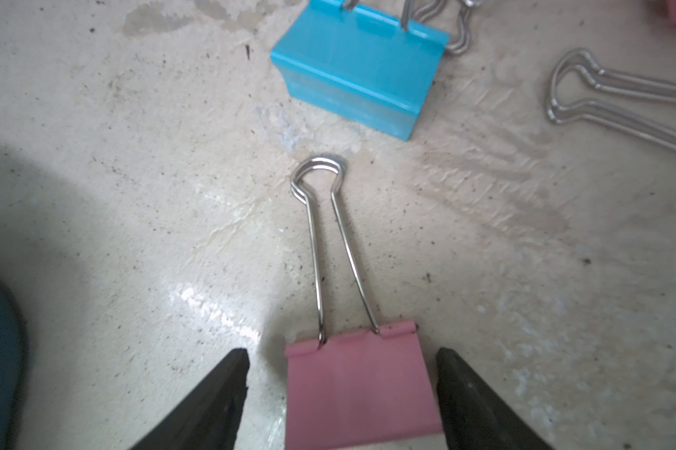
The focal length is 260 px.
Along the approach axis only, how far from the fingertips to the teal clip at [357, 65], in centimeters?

3.1

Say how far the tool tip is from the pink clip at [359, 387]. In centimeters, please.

1.1

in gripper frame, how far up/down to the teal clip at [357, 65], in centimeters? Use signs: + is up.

9.3

